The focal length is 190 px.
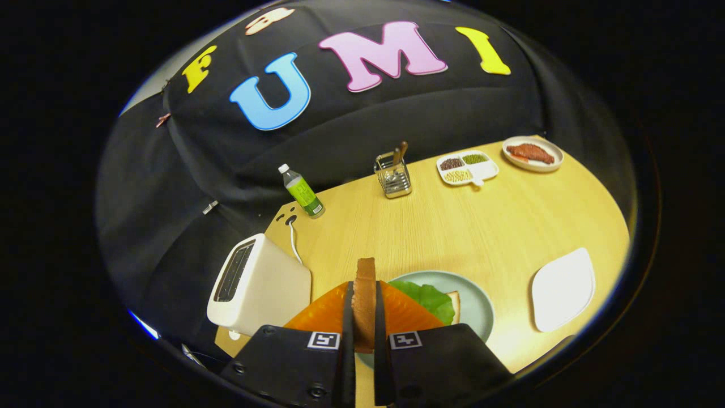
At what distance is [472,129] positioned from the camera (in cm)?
52.5

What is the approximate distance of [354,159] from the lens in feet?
2.11

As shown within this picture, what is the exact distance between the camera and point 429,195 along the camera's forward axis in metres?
0.43

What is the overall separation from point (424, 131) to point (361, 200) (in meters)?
0.35

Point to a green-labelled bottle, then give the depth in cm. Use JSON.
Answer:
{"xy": [303, 192], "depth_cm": 52.3}

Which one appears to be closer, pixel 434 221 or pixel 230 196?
pixel 434 221

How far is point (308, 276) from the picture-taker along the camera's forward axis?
33.3 centimetres

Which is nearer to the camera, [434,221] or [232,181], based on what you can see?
[434,221]

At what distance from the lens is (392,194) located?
0.47 metres

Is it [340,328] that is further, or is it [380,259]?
[380,259]

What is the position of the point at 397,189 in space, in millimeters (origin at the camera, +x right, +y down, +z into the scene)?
(76, -64, 466)

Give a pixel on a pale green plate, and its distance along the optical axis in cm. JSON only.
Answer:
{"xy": [476, 306], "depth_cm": 19.0}

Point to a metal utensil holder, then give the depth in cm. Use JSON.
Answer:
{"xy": [392, 175], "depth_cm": 45.6}

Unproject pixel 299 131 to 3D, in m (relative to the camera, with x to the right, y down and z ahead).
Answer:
(-0.243, -0.325, 0.574)

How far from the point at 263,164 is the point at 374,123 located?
0.48 meters

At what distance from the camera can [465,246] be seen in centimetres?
28.8

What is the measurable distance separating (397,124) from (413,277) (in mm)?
529

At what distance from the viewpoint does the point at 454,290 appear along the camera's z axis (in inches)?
8.91

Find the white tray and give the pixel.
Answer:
[563,289]

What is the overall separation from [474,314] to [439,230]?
19.6cm

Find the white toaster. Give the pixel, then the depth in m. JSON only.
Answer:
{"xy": [257, 285], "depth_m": 0.202}

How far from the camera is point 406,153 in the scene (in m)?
0.62
